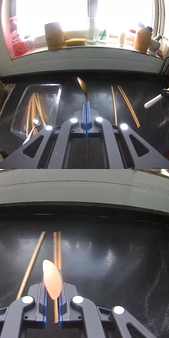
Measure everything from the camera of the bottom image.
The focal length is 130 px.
Query: Is the spot at pixel (x=119, y=187) nearer the camera than the spot at pixel (x=77, y=212), or is it the reverse?
(A) the spot at pixel (x=119, y=187)
(B) the spot at pixel (x=77, y=212)
Result: (A)
Query: Which is nearest the camera out of the spot at pixel (x=81, y=305) and the spot at pixel (x=142, y=237)?
(A) the spot at pixel (x=142, y=237)
(B) the spot at pixel (x=81, y=305)
Result: (B)
Query: How far does the spot at pixel (x=105, y=280) sit from the spot at pixel (x=77, y=212)?
(A) 0.138 m
(B) 0.050 m
(C) 0.228 m
(D) 0.083 m
Result: (C)
Query: Which one is farther, camera-wise: the spot at pixel (x=105, y=290) or the spot at pixel (x=65, y=242)?
(A) the spot at pixel (x=65, y=242)
(B) the spot at pixel (x=105, y=290)
Result: (A)
